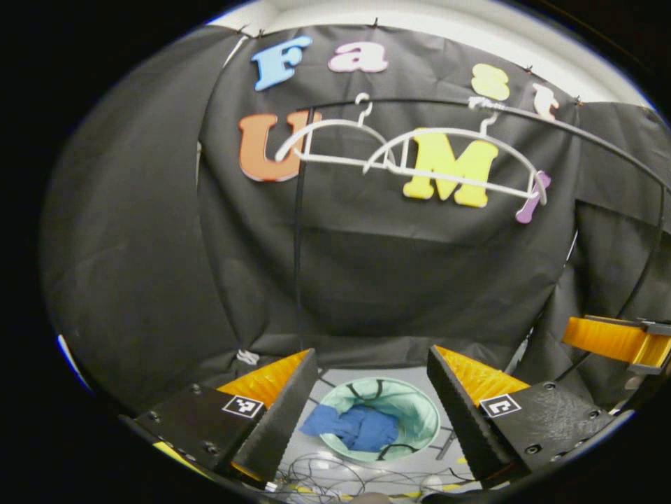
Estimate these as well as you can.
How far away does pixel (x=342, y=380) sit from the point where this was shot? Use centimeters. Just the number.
95.9

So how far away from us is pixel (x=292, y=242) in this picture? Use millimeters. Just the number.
806

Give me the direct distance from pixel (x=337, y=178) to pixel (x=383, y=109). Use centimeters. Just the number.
30.9

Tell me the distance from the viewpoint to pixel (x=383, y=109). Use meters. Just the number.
0.579

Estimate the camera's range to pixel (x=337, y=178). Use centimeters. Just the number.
69.5

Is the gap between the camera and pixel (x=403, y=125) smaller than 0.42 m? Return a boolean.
False

